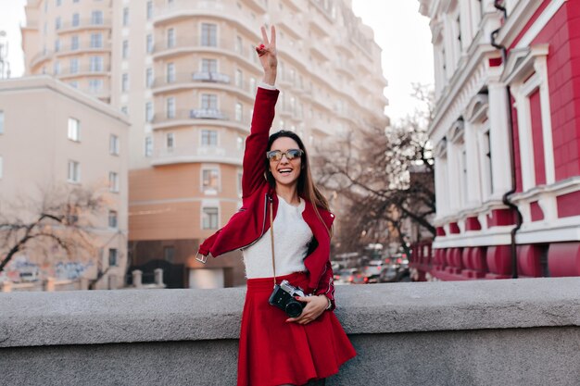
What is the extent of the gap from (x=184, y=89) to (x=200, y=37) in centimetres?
475

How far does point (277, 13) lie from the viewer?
58.8 metres

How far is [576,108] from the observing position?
29.1 ft

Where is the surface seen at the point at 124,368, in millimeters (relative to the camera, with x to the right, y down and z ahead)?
(-1114, 1186, 3602)

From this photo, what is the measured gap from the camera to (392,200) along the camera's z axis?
99.8 feet

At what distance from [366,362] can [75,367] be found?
6.48 ft

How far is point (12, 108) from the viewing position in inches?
1353

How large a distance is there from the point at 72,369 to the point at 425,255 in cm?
2646

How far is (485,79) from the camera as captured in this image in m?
13.3

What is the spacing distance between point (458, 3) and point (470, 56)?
14.2ft

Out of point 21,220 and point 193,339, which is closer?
point 193,339

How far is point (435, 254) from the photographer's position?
23.4 metres

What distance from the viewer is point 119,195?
1673 inches

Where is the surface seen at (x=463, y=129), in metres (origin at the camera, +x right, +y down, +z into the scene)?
(5.73, -2.11, 17.64)

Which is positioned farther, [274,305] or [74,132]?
[74,132]

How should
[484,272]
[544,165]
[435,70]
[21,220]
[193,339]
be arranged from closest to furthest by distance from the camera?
[193,339] < [544,165] < [484,272] < [435,70] < [21,220]

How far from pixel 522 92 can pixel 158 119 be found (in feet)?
131

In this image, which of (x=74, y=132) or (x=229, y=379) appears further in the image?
(x=74, y=132)

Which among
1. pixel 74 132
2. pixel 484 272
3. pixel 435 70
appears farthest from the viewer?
pixel 74 132

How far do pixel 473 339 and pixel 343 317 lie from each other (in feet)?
3.17

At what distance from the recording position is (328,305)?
302cm

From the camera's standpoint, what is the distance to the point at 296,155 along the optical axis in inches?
127

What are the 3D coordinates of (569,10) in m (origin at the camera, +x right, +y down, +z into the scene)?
(4.77, -3.12, 9.13)
